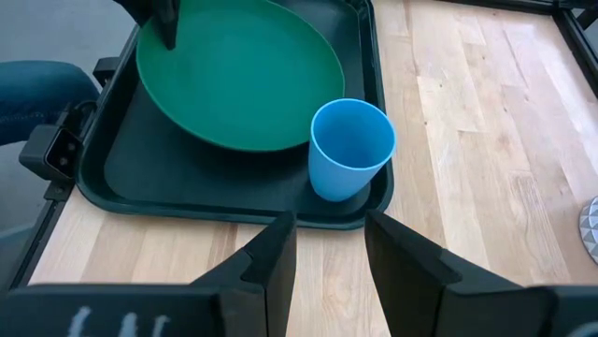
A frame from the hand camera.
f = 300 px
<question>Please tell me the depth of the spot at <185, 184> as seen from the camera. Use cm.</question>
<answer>34.3 centimetres</answer>
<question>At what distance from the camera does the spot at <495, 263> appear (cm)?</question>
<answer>33.2 centimetres</answer>
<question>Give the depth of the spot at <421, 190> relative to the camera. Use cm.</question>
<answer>36.8 centimetres</answer>
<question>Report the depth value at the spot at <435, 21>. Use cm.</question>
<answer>52.6 centimetres</answer>
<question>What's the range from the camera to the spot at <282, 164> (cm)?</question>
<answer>36.7 centimetres</answer>
